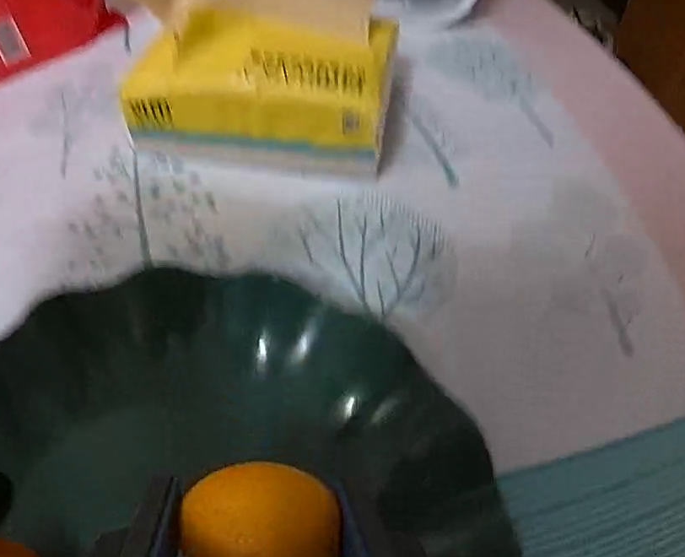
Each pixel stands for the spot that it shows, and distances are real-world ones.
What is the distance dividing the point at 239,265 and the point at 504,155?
160 mm

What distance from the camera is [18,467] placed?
0.520 ft

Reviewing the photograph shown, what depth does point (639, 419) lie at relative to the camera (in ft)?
0.63

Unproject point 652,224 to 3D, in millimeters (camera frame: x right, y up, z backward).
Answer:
(179, 37, -258)

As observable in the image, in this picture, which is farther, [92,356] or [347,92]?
[347,92]

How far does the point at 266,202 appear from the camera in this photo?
0.25m

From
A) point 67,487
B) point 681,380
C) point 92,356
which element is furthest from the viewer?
point 681,380

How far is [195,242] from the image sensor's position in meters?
0.23

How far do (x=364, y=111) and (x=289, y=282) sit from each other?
0.289 feet

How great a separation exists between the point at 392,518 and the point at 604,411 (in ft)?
0.35

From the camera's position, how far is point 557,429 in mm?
190

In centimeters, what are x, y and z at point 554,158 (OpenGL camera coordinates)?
(12.5, 7.3, -28.0)

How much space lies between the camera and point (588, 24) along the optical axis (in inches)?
70.33

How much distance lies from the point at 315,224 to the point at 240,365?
8.5 cm

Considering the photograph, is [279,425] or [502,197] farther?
[502,197]

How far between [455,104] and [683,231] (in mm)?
158

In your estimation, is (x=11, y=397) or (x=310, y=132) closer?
(x=11, y=397)

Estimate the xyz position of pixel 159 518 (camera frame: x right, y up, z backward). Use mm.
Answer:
(-35, -47, -89)

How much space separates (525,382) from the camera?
0.658 feet

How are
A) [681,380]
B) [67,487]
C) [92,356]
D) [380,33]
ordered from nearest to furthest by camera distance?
[67,487], [92,356], [681,380], [380,33]

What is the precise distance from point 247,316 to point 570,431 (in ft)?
0.45

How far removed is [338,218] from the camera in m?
0.24

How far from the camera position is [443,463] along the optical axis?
0.16 meters
